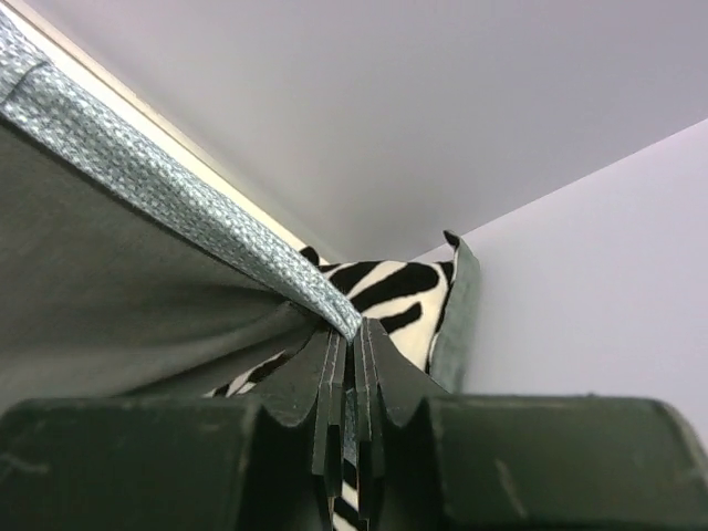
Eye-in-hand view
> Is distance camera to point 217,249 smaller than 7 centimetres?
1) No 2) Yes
1
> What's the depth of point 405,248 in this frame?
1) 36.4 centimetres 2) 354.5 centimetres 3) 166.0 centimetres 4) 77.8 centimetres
4
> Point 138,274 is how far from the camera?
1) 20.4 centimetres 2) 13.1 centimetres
2
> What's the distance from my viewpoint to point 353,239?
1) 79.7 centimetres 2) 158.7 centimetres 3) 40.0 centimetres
1
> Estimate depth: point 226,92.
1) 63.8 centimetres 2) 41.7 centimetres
1
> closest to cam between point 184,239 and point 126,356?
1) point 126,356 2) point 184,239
2
